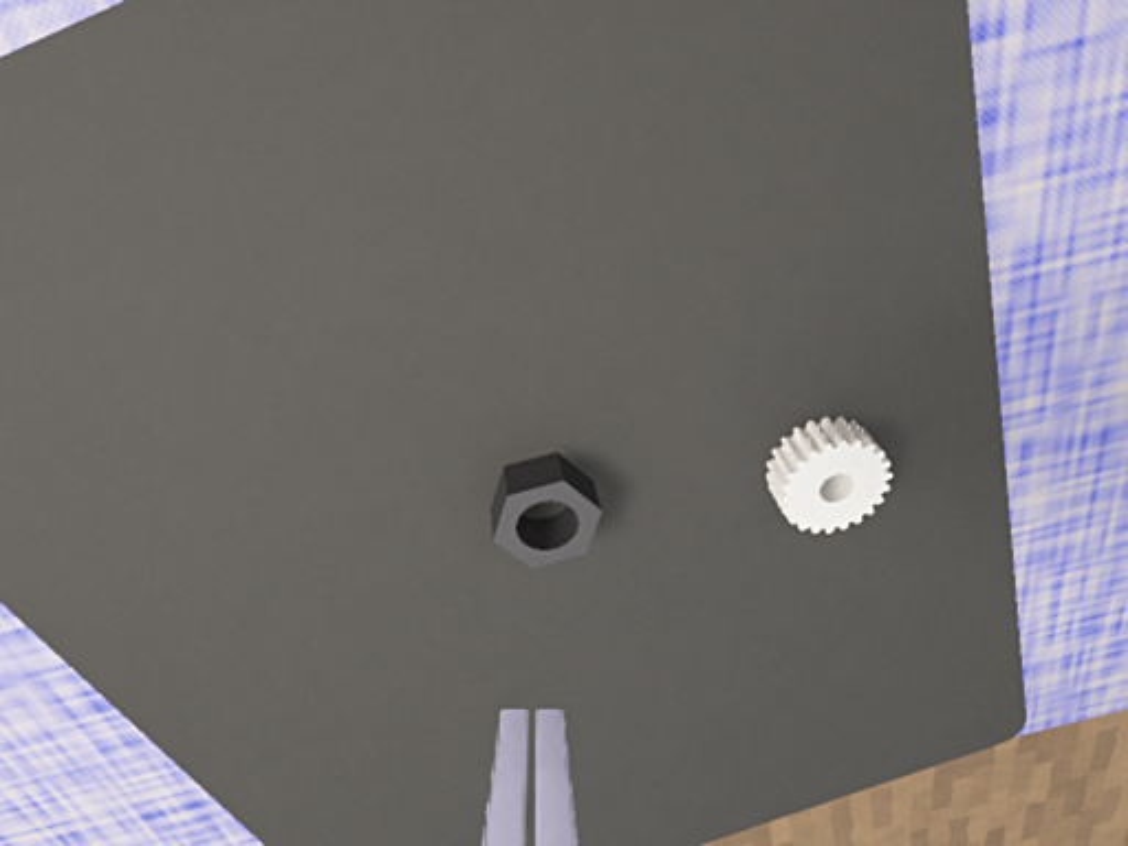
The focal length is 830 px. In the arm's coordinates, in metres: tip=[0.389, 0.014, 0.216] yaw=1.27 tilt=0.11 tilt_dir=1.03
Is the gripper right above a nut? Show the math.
Nut: at (554, 529)
Where the gripper would land: (486, 350)
Offset right in the picture: about 0.020 m
Offset up in the picture: about -0.066 m
Picture right, in the arm's axes = (cos(yaw), sin(yaw)) = (cos(1.27), sin(1.27)) = (0.296, 0.955)
Picture up, in the arm's axes = (-sin(yaw), cos(yaw)) = (-0.955, 0.296)
Move = offset right * picture right + offset up * picture up = 0.020 * (0.296, 0.955) + (-0.066) * (-0.955, 0.296) = (0.069, 0.000) m
Target = tip + move = (0.389, 0.014) + (0.069, 0.000) = (0.458, 0.014) m
Distance to move = sqrt(0.069^2 + 0.000^2) = 0.069 m
Lined up (within 0.02 m)? 0.069 >= 0.02, so no
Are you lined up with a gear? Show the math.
Gear: at (820, 461)
Where the gripper would land: (486, 350)
Offset right in the picture: about 0.108 m
Offset up in the picture: about -0.038 m
Picture right, in the arm's axes = (cos(yaw), sin(yaw)) = (cos(1.27), sin(1.27)) = (0.296, 0.955)
Picture up, in the arm's axes = (-sin(yaw), cos(yaw)) = (-0.955, 0.296)
Move = offset right * picture right + offset up * picture up = 0.108 * (0.296, 0.955) + (-0.038) * (-0.955, 0.296) = (0.068, 0.092) m
Target = tip + move = (0.389, 0.014) + (0.068, 0.092) = (0.457, 0.106) m
Distance to move = sqrt(0.068^2 + 0.092^2) = 0.114 m
Lined up (within 0.02 m)? 0.114 >= 0.02, so no
